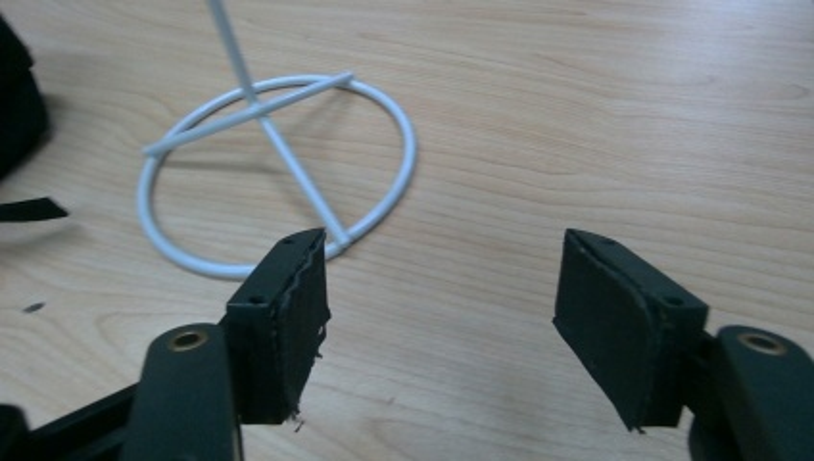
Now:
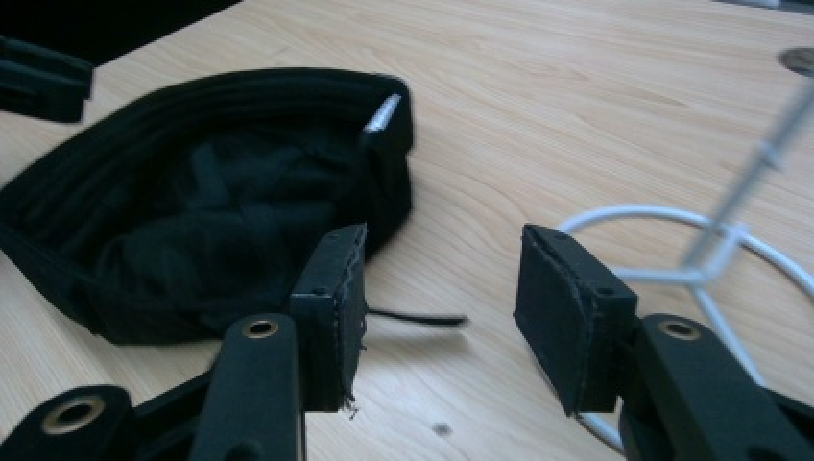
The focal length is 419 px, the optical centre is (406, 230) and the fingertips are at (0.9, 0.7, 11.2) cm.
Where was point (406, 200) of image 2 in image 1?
[39, 124]
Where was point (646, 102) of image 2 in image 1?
out of view
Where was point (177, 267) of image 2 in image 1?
out of view
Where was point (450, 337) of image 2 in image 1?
[64, 229]
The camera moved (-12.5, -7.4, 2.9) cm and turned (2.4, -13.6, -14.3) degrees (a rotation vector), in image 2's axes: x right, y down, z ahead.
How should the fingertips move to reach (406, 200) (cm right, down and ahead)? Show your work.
Match in image 1: (39, 124)
Lens distortion: small
With the camera's turn undone = (39, 124) rotated by (-2.4, 13.6, 14.3) degrees = (217, 94)
Disparity in x = 217 - 406 = -189 px
Pixels from centre = 217 - 406 = -189 px
Depth = (focal length * move right - pixels from centre * move ahead) / disparity = (419 * (-12.5) - (-189) * 2.9) / (-189) = (-5237.5 - (-548.1)) / (-189) = -4689.4 / (-189) = 24.8 cm
Right of the camera = (x - centre x) * depth / focal length = (406 - 406) * 24.8 / 419 = 0.0 cm
Down from the camera = (y - centre y) * depth / focal length = (200 - 230) * 24.8 / 419 = -1.8 cm
From the fingertips = (right, down, depth) - fingertips = (0.0, -1.8, 24.8) - (0.9, 0.7, 11.2) = (-0.9, -2.5, 13.6) cm
Is that point where the fingertips would close? no
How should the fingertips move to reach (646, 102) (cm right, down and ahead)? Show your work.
Match in image 1: out of view, so can't triangulate
Estimated depth ≈ 29.9 cm
Right of the camera ≈ 17.3 cm
Down from the camera ≈ -9.2 cm
From the fingertips = (right, down, depth) - fingertips = (17.3, -9.2, 29.9) - (0.9, 0.7, 11.2) = (16.4, -9.9, 18.7) cm
Is that point where the fingertips would close? no
